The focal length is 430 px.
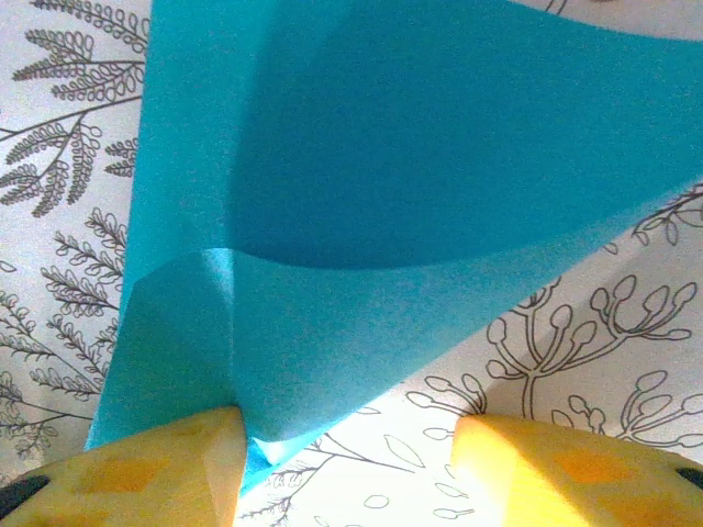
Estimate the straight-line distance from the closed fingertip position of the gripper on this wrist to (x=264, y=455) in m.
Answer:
0.023

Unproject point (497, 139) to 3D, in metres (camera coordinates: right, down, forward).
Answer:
(0.022, -0.019, 0.065)

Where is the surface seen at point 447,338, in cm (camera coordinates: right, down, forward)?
(1.7, 1.4, 8.0)

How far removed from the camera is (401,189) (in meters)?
0.070

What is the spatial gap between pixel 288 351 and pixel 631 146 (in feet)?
0.219

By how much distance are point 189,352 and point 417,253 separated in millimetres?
50

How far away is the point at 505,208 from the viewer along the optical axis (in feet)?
0.223

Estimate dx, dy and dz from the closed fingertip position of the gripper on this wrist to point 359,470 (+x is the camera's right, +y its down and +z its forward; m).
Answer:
(0.000, 0.012, 0.004)

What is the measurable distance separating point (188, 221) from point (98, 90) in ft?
0.091

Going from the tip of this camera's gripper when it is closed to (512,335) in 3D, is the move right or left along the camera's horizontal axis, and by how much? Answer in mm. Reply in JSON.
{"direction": "right", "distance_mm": 28}

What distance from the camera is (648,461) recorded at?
6.5 centimetres

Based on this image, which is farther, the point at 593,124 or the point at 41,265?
the point at 41,265

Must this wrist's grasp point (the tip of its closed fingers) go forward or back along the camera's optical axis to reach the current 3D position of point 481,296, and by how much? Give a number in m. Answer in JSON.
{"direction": "back", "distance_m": 0.018}

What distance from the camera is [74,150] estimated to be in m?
0.080

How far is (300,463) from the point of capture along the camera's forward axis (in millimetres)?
99

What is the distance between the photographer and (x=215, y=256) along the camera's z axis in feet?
0.257

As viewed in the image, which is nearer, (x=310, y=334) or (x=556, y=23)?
(x=556, y=23)

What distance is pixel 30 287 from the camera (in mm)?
94

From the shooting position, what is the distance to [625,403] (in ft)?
0.263

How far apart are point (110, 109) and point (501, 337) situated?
0.082 m

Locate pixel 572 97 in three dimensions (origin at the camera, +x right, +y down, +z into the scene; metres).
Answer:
(0.032, -0.024, 0.062)

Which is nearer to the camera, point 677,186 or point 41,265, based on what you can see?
point 677,186

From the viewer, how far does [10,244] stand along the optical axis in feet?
0.297

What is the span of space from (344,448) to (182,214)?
61mm
